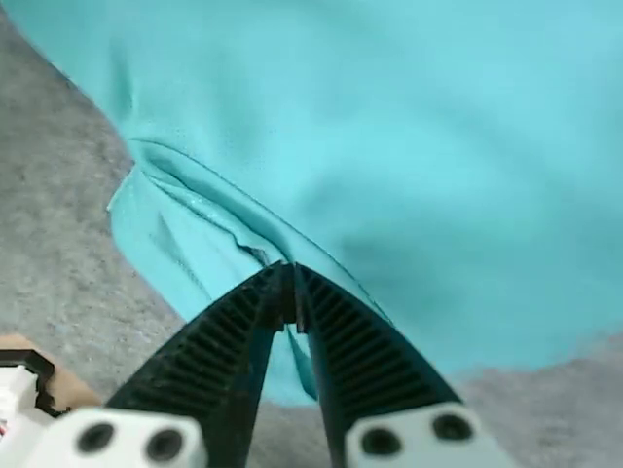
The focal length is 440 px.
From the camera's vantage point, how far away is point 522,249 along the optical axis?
0.149 meters

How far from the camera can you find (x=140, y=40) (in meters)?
0.129

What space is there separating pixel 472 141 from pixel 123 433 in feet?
0.384

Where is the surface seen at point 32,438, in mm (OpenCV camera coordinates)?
(-118, 91, 190)

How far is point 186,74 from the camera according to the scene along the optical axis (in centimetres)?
13.4

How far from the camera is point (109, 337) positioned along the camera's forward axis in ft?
0.659

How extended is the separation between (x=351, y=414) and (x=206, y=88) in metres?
0.101

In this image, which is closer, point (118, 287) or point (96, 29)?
point (96, 29)

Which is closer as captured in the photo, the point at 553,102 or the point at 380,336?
the point at 380,336

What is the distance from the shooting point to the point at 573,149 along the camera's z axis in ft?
0.430

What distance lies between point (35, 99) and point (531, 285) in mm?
179

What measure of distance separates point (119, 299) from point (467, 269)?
0.141m

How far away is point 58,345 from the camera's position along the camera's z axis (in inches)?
8.19

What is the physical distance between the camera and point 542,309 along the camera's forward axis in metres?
0.161

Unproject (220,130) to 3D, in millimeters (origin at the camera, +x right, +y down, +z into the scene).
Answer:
(-27, -31, 141)

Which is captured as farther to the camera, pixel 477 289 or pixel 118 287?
pixel 118 287

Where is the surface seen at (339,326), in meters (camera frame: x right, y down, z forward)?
(0.008, 0.023, 0.104)

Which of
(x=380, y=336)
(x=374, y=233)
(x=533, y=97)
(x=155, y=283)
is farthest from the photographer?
(x=155, y=283)

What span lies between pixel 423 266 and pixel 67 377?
0.187 meters

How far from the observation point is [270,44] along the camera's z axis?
127 mm

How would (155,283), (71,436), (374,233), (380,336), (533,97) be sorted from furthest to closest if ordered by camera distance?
(155,283)
(374,233)
(533,97)
(380,336)
(71,436)

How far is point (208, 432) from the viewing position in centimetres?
7.7

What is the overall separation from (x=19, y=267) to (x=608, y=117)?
0.718 ft
